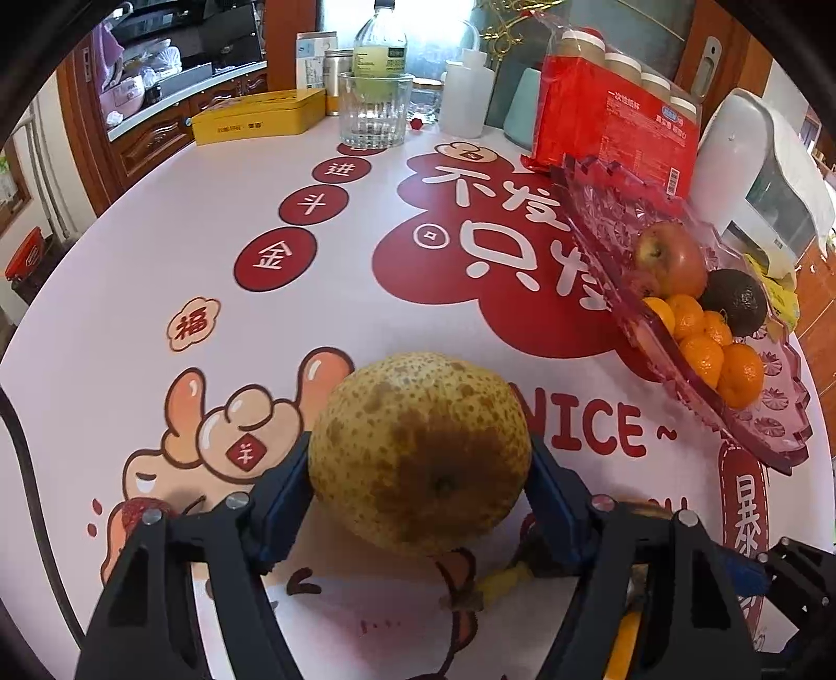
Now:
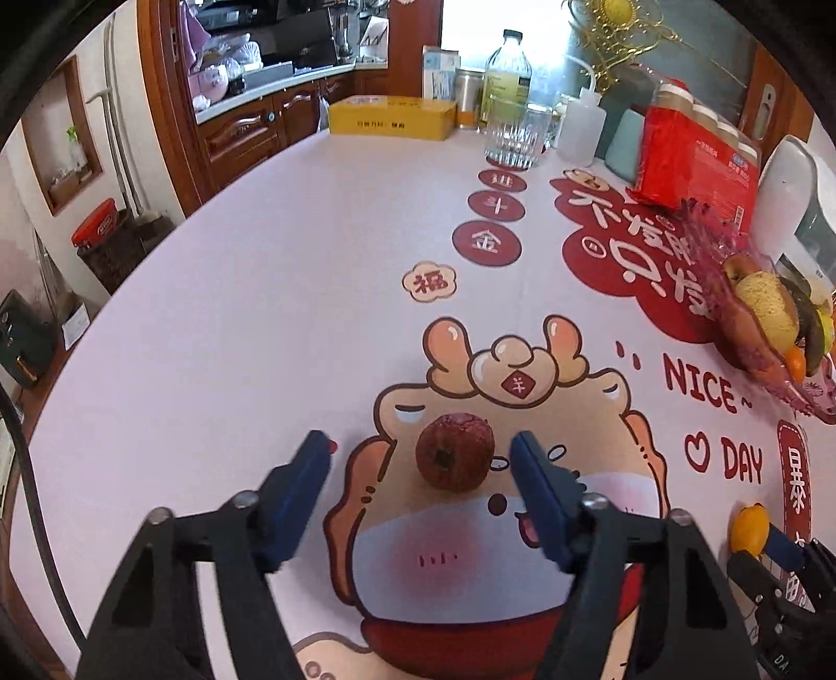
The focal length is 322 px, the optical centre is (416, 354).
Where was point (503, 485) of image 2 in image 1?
hidden
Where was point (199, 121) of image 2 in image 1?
[112, 138]
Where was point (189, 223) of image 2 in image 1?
[56, 272]
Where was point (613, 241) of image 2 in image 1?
[468, 223]
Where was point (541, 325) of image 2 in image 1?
[298, 365]
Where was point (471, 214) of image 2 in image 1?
[275, 222]
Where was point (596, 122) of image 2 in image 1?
[482, 85]
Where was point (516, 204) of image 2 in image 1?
[340, 197]
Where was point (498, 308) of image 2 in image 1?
[249, 348]
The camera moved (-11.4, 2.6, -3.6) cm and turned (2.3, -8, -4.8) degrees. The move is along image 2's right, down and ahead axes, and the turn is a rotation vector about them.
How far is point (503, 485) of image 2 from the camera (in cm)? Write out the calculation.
In image 1: hidden, so can't triangulate
Estimated depth ≈ 13.4 cm
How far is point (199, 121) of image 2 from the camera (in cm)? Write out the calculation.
In image 1: (112, 138)
Lens distortion: too large to triangulate
Estimated depth ≈ 67.2 cm
